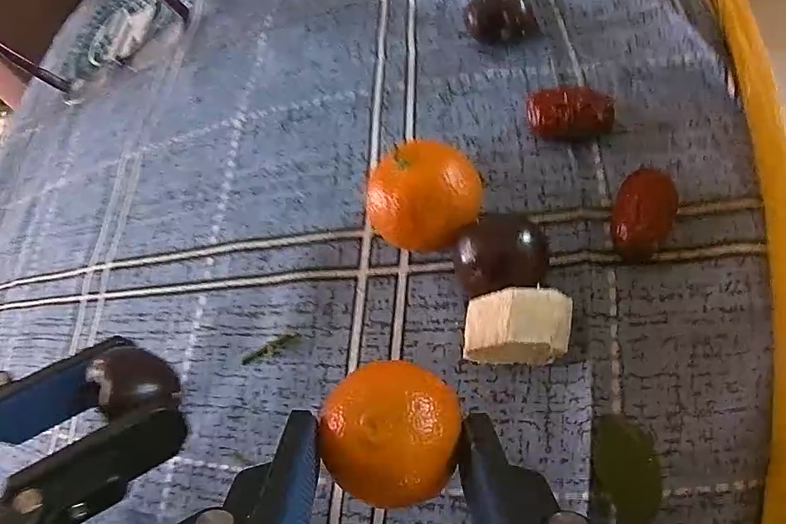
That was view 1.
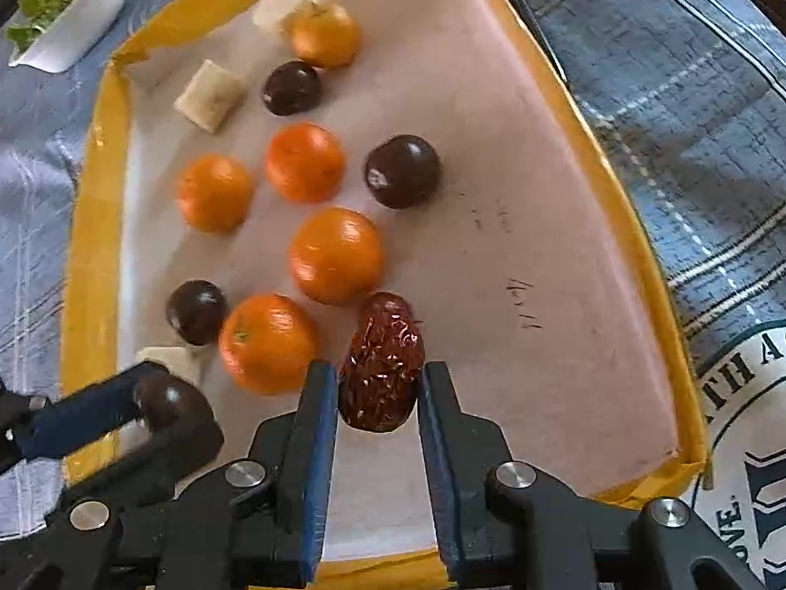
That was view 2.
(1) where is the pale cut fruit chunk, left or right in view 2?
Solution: Left.
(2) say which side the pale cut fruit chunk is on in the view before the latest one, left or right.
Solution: Right.
